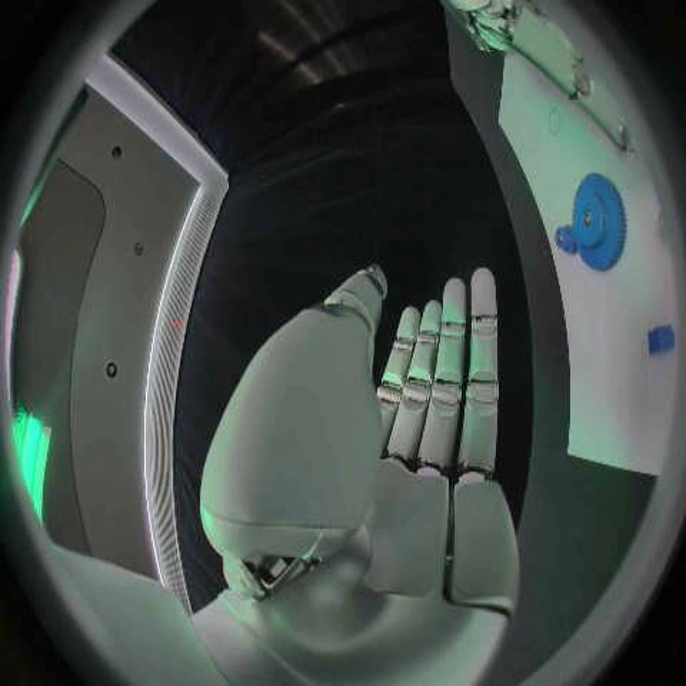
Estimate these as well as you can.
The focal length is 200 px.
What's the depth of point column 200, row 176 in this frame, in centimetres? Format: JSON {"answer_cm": 86.7}
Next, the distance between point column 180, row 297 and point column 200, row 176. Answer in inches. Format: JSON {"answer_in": 26.9}
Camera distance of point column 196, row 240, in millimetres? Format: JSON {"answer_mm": 864}
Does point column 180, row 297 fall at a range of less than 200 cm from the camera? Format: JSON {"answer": true}
